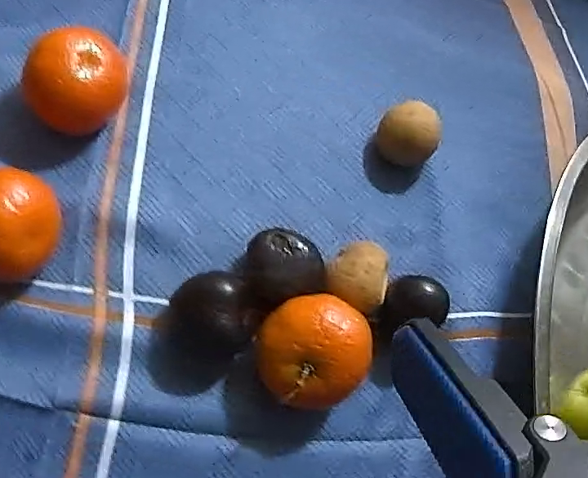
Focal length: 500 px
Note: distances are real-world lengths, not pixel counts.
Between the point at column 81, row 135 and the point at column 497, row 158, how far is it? 17.9 cm.
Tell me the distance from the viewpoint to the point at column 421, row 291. 16.6 cm.
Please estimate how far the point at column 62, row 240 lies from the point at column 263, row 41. 11.8 cm.
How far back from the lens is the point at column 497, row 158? 21.5 cm.
